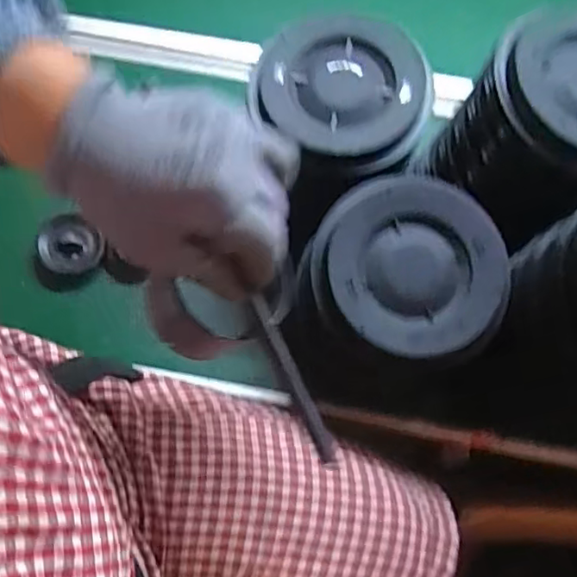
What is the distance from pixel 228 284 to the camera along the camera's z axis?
1.063ft

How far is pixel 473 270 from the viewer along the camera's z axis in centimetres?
43.1

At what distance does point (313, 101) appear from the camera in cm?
46.4

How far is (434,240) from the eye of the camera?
16.95 inches

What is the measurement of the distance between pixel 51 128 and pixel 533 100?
333 millimetres

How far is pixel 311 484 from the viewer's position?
0.38 m

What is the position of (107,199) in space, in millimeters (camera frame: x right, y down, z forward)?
(-86, -39, 282)

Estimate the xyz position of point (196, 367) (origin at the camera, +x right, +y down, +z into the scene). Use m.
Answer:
(-0.082, 0.072, 0.504)

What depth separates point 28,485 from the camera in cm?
22.1

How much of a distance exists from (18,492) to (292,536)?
0.667 feet

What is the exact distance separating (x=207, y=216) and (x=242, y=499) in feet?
0.62

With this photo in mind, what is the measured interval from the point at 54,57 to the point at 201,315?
0.14m

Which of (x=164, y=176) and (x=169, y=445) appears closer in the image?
(x=164, y=176)

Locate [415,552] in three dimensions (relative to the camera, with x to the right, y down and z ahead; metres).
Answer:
(0.087, 0.185, 0.390)

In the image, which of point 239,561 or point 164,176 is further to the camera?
point 239,561

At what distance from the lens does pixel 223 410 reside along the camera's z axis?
41.2 centimetres

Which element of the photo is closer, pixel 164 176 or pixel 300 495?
pixel 164 176

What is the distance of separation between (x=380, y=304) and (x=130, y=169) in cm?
20.2

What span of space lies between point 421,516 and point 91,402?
24.5 cm

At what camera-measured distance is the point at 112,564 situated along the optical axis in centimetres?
26.3

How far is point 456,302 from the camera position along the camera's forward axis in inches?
16.66
